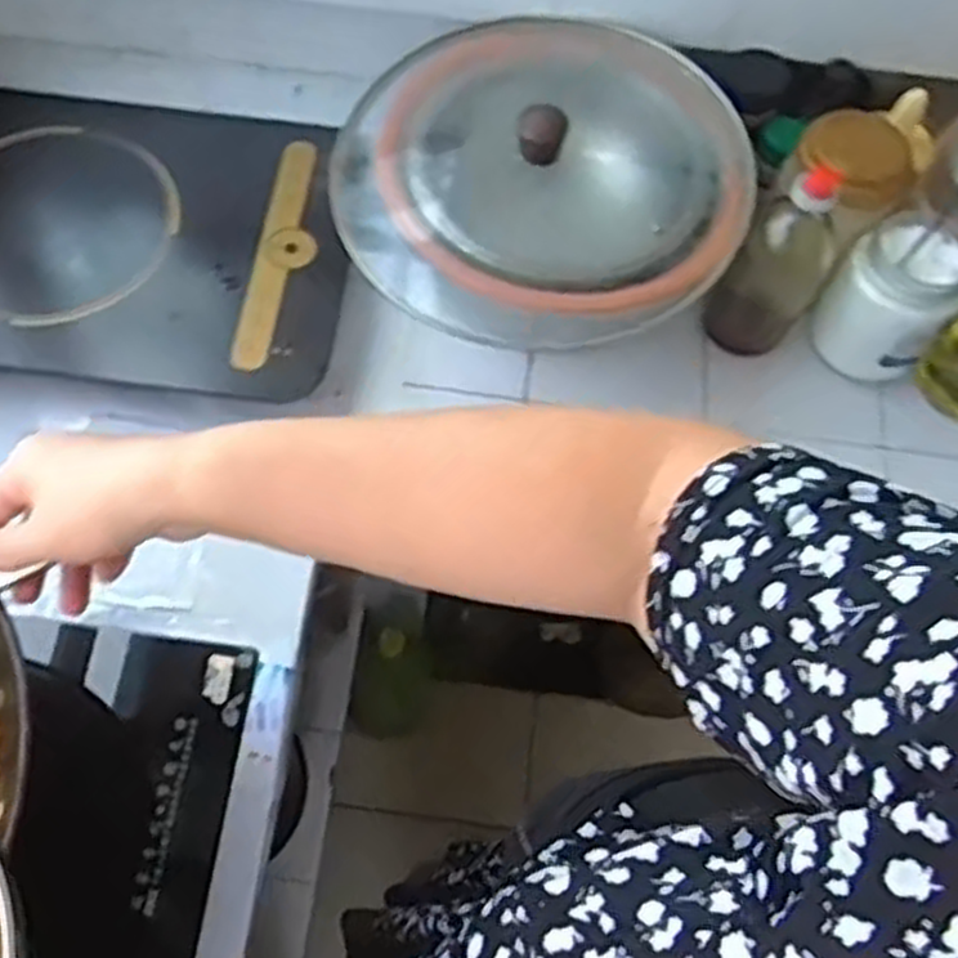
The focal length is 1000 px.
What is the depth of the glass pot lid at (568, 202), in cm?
77.9
